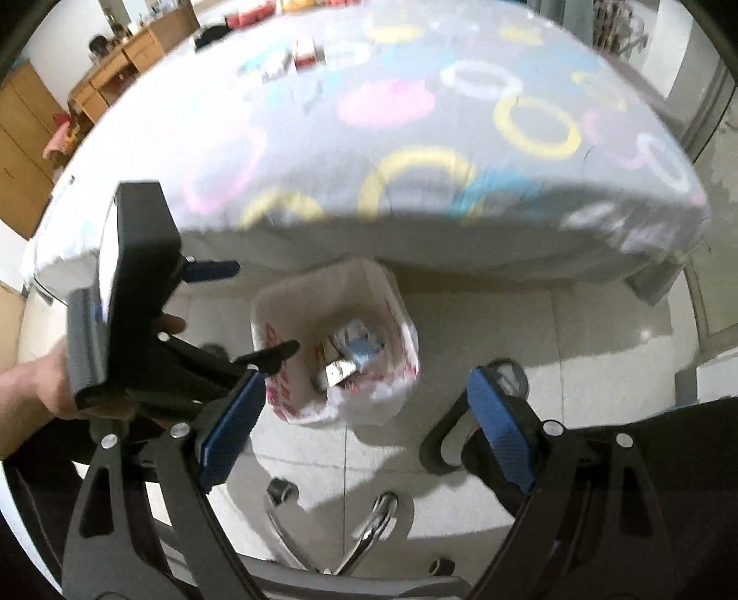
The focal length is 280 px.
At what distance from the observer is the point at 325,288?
1.542ft

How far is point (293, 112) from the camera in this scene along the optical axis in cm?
25.2

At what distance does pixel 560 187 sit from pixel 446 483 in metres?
0.570

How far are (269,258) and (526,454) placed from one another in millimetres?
391

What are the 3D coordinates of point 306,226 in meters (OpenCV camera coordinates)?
(-0.055, -0.060, 0.238)

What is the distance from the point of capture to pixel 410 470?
1.665 feet

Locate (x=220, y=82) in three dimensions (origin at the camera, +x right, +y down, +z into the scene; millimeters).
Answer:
(-274, -394, 357)

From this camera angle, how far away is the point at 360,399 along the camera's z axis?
36.2 centimetres

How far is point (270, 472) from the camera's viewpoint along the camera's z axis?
1.757ft

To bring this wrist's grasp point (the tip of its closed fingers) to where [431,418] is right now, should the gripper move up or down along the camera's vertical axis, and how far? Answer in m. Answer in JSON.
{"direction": "down", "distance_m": 0.215}

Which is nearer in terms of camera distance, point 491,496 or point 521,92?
point 521,92

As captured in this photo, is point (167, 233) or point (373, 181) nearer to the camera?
point (167, 233)

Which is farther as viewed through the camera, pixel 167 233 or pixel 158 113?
pixel 158 113

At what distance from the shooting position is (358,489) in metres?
0.505

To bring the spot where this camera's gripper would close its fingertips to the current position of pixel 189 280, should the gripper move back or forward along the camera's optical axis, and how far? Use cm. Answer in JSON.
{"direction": "forward", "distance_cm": 7.5}

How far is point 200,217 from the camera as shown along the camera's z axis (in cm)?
23.7

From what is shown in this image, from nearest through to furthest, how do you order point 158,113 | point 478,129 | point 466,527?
point 478,129 < point 158,113 < point 466,527

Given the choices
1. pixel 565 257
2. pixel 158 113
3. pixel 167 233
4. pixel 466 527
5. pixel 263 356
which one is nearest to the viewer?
pixel 167 233

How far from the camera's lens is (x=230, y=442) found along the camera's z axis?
0.251 feet

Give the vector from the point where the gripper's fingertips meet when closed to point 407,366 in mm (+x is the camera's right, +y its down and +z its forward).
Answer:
(54, 63, 265)

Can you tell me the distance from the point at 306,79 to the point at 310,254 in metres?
0.250

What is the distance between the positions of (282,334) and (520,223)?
423 mm

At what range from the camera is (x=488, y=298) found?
610 millimetres

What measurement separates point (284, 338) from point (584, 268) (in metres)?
0.532

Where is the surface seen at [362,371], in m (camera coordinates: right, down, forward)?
(-0.012, 0.146, 0.539)

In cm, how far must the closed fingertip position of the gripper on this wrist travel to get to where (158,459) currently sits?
9.7

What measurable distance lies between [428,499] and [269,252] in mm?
563
